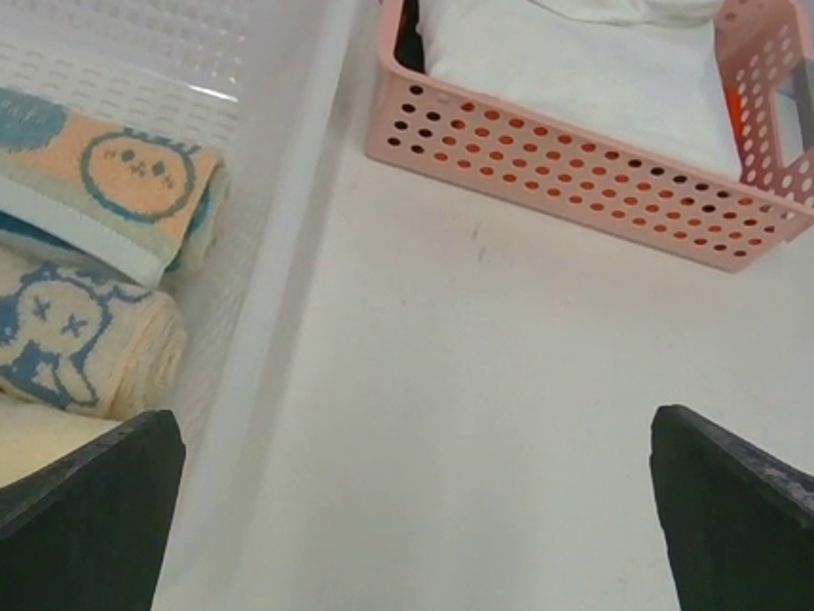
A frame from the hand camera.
how much left or right till im lined up with the yellow towel near (52,331)
=> Left by 5.7 inches
Where does the pink basket near (448,131) sit, left or right, with respect to the gripper?
=> Right
How far forward is the yellow towel near (52,331), measured from the fingertips along where the gripper points?
=> 4.9 inches
How far does the hand have to reach forward to get level with the pink basket near (448,131)?
=> 12.0 inches
